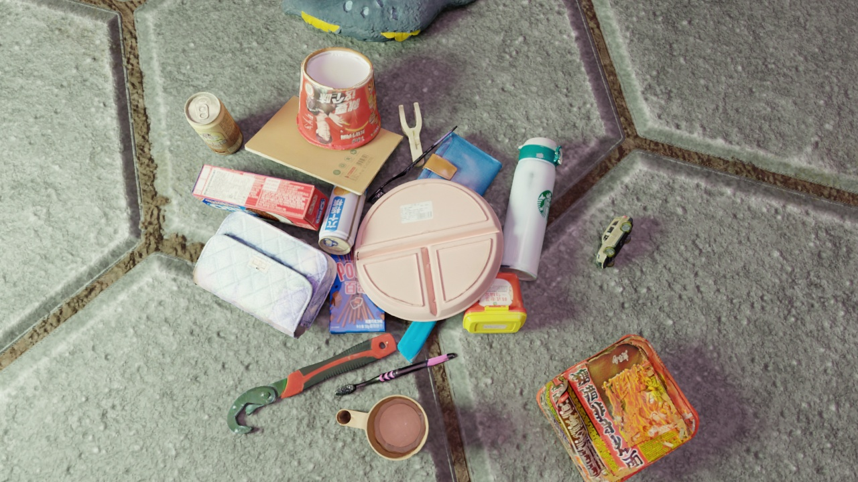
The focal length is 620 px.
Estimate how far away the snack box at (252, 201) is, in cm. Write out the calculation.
Edge pixels: (195, 181), (324, 211)
Physical size ≈ 20.4 cm
Size in pixels = √((324 − 195)² + (211 − 181)²) = 132 px
Depth = focal length × physical size / size in pixels = 620 × 20.4 / 132 = 95.8 cm
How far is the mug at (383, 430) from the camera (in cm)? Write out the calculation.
Edge pixels: (337, 422), (428, 423)
Physical size ≈ 12.8 cm
Size in pixels = √((428 − 337)² + (423 − 422)²) = 91 px
Depth = focal length × physical size / size in pixels = 620 × 12.8 / 91 = 87.2 cm
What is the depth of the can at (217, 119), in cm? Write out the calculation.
Edge pixels: (192, 94), (234, 152)
Physical size ≈ 11.3 cm
Size in pixels = √((234 − 192)² + (152 − 94)²) = 72 px
Depth = focal length × physical size / size in pixels = 620 × 11.3 / 72 = 97.3 cm
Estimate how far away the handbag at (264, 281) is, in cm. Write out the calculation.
Edge pixels: (208, 239), (324, 303)
Physical size ≈ 19.8 cm
Size in pixels = √((324 − 208)² + (303 − 239)²) = 132 px
Depth = focal length × physical size / size in pixels = 620 × 19.8 / 132 = 93.0 cm
